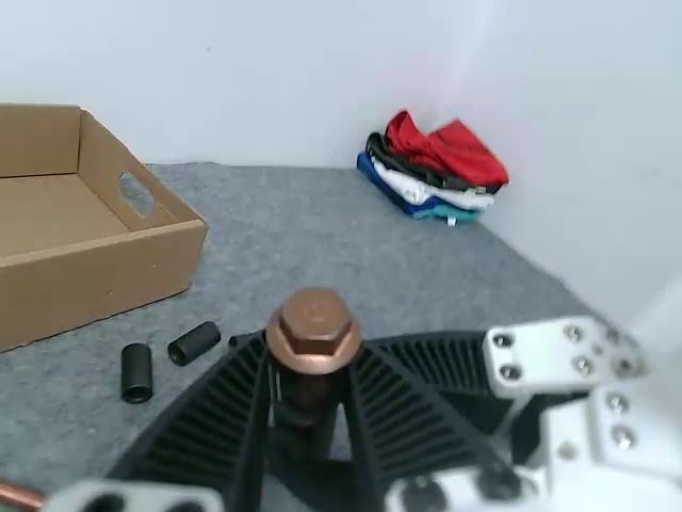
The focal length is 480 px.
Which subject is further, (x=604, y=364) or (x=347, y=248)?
(x=347, y=248)

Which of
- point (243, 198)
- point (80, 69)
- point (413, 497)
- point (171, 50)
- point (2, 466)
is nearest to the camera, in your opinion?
point (413, 497)

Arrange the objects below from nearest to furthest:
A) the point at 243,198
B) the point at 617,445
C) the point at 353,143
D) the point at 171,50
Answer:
1. the point at 617,445
2. the point at 171,50
3. the point at 243,198
4. the point at 353,143

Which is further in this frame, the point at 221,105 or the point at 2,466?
the point at 221,105

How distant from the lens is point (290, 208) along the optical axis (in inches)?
22.18

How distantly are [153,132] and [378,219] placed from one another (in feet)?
0.944

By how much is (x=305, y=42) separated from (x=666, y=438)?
1.812 feet

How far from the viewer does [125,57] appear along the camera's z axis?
0.453 m

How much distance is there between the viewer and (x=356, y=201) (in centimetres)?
65.1

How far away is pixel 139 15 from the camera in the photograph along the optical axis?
0.438m

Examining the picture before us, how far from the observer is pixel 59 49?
0.415 m

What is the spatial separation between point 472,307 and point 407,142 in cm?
29.1

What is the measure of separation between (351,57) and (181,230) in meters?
0.395

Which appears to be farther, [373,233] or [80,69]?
[373,233]

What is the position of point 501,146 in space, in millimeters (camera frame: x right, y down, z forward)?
(243, -164, 728)

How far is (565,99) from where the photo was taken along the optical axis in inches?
25.55

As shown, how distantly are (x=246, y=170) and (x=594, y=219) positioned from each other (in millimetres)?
461

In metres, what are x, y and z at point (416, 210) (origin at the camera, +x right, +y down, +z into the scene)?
(0.107, -0.063, 0.676)

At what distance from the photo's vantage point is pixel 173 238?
1.067 ft

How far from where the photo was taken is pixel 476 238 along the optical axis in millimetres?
702

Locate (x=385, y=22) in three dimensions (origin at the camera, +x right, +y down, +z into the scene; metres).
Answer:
(0.058, -0.297, 0.617)

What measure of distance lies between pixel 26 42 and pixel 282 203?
11.12 inches

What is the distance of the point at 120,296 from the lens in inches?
12.80
